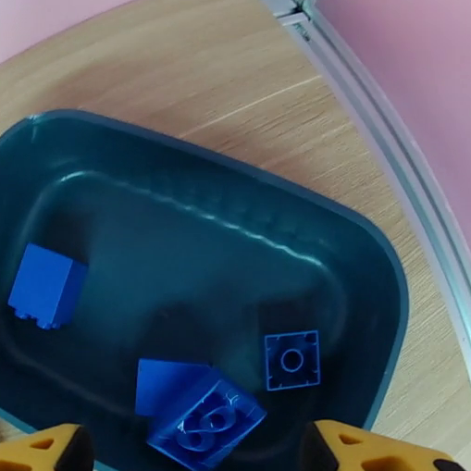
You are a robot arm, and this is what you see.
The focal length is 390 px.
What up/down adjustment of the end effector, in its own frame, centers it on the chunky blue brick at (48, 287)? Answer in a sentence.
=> Move 1.1 in down.
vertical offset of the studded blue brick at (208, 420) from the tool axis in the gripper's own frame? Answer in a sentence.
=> Move 2.7 in down.
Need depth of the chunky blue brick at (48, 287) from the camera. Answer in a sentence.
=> The depth is 8.2 in.
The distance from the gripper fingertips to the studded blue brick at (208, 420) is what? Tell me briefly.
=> Estimated at 3.7 in.
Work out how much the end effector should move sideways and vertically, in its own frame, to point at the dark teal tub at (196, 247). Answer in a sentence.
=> It's 0.1 in to the right and 0.9 in down in the gripper's frame.
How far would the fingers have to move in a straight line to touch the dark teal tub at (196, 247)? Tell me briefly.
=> Approximately 6.3 in.
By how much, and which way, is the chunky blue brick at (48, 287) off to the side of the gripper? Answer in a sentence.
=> It comes to 3.2 in to the left.
